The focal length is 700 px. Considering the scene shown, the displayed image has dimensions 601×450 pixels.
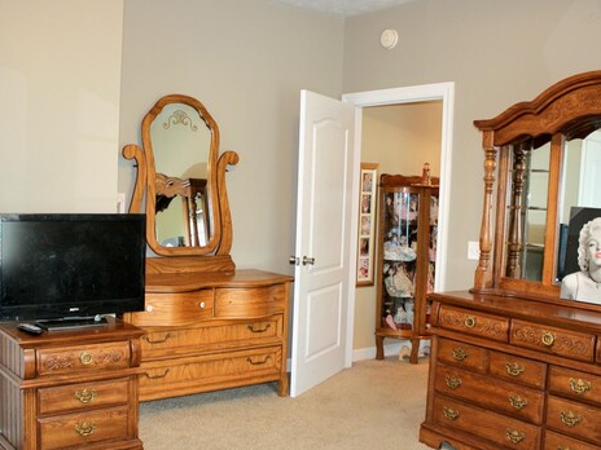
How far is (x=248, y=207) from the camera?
4.99m

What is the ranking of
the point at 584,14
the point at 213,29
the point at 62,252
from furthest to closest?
the point at 213,29, the point at 584,14, the point at 62,252

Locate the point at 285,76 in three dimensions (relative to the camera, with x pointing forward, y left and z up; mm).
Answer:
(5140, 109, 1077)

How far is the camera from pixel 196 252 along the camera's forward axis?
463 centimetres

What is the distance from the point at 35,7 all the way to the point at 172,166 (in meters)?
1.33

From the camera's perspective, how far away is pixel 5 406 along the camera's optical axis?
333cm

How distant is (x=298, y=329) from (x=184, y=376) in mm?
854

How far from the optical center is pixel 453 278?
456cm

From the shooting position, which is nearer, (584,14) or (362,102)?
(584,14)

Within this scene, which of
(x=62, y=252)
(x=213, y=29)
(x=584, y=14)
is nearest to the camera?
(x=62, y=252)

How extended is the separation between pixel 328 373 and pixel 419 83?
2.15 metres

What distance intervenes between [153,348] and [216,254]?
0.89m

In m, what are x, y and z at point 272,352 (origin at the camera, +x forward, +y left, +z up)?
(4.62, 0.18, -0.84)

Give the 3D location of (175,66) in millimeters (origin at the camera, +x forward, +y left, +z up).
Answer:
(4592, 816, 1035)

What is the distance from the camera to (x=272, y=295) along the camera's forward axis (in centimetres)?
456

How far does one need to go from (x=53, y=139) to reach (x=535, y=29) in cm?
277

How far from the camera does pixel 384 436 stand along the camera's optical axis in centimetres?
401

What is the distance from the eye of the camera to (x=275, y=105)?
510 cm

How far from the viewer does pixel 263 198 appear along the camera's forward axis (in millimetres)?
5077

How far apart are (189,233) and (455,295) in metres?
1.77

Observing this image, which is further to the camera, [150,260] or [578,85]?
[150,260]

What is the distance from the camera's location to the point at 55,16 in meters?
3.59

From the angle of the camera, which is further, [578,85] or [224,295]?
[224,295]
